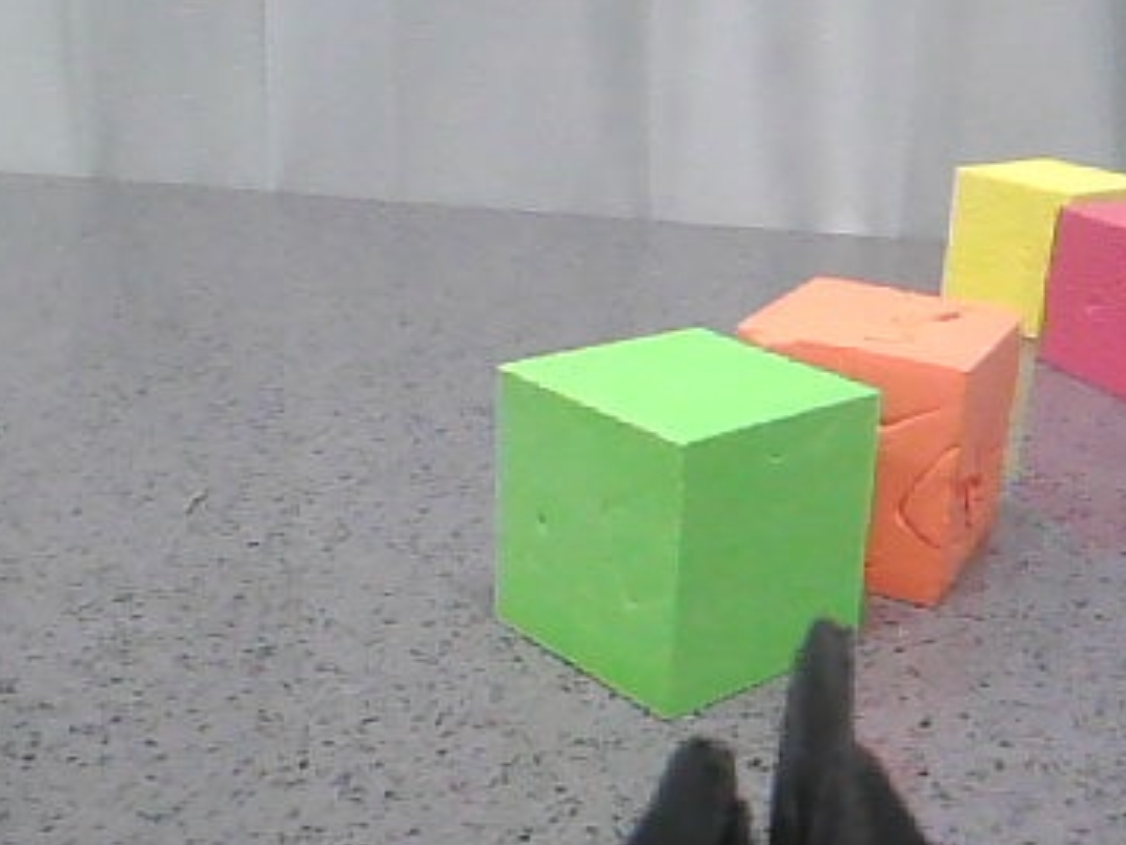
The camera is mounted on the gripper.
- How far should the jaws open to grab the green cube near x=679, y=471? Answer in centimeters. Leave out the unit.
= 8.1
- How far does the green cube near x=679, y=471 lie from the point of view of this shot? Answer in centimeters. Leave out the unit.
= 30.0
